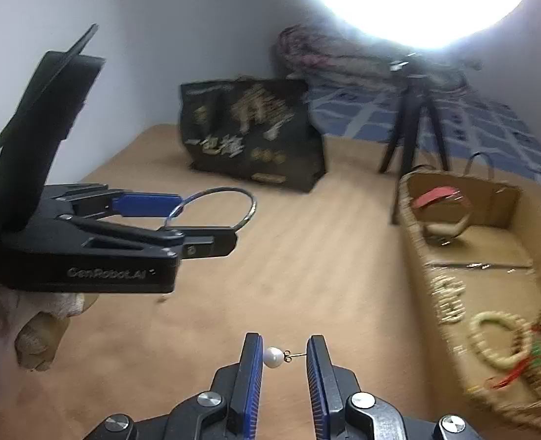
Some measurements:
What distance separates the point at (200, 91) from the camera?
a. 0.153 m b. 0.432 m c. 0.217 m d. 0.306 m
b. 0.432 m
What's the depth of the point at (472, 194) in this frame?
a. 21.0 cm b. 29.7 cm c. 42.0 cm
b. 29.7 cm
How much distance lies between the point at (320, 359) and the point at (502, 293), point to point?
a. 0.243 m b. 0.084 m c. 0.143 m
a. 0.243 m
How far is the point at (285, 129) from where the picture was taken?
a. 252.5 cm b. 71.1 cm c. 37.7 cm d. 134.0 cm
c. 37.7 cm
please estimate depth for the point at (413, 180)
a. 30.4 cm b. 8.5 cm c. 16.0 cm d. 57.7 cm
a. 30.4 cm
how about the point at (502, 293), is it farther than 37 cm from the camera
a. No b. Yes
a. No
